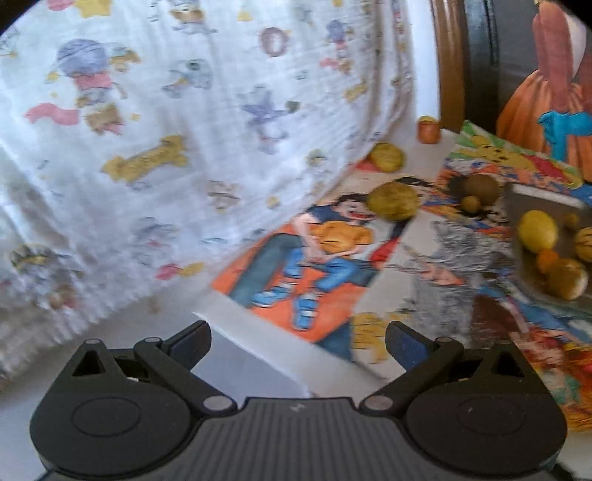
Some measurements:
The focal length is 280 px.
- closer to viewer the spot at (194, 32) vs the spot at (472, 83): the spot at (194, 32)
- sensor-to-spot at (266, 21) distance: 19cm
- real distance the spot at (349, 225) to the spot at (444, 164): 30cm
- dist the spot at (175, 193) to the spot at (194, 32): 14cm
